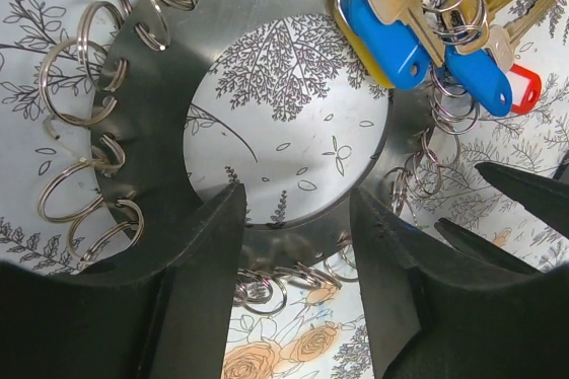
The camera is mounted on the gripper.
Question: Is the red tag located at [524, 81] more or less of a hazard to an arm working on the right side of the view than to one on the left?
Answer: more

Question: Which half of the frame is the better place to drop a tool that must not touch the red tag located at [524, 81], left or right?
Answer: left

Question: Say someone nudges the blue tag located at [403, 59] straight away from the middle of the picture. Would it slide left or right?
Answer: right

